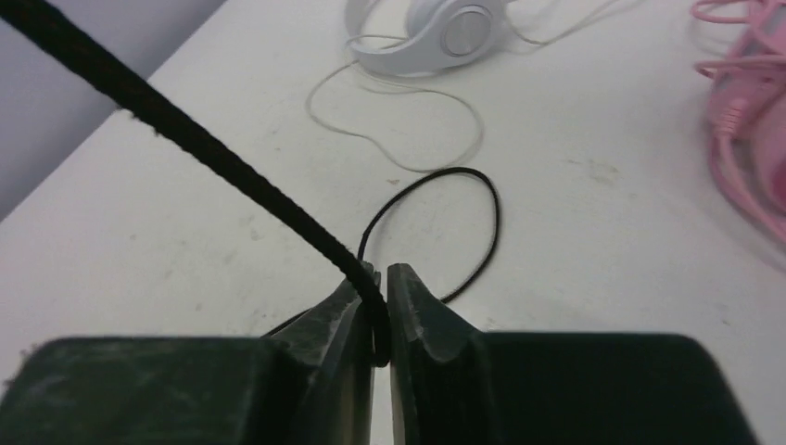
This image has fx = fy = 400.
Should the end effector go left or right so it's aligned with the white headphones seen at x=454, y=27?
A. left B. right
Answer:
B
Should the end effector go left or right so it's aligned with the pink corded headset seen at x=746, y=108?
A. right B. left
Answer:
A
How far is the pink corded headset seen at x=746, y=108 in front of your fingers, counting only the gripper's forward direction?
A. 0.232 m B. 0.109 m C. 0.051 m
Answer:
B
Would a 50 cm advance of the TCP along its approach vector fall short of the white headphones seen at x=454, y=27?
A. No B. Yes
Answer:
A
